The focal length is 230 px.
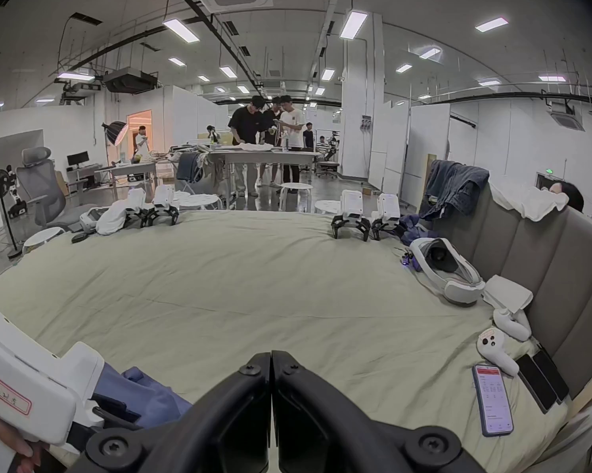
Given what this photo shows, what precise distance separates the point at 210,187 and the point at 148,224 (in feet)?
5.901

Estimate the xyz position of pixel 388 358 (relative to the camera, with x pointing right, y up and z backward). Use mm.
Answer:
(177, -221, -357)

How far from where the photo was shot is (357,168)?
580.8cm

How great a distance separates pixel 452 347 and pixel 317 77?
8143mm

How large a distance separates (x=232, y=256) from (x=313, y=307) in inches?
12.72

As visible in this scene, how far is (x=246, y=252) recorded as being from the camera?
0.720m

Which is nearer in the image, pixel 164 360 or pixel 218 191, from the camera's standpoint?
pixel 164 360

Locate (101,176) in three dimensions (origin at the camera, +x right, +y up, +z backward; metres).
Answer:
(-5.878, 2.012, -5.052)

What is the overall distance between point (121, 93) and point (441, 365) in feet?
30.017

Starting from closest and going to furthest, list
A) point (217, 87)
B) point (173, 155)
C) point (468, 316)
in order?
1. point (468, 316)
2. point (173, 155)
3. point (217, 87)

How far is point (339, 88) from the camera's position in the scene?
20.710 ft

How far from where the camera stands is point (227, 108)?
22.182 ft

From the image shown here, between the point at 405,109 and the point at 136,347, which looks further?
the point at 405,109

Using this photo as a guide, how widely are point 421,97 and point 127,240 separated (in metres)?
8.900

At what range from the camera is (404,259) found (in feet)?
2.339

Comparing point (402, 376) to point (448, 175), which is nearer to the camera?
point (402, 376)

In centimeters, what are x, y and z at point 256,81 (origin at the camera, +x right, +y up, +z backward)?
(-122.7, 544.6, -661.0)

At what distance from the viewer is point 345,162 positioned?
5827 millimetres

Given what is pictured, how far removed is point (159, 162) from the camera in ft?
7.416

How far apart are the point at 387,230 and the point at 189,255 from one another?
796 mm

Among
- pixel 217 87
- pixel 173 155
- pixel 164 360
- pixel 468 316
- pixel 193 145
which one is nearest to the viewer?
pixel 164 360

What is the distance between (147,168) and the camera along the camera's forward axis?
2.316 m

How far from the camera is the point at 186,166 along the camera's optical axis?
2.175 meters
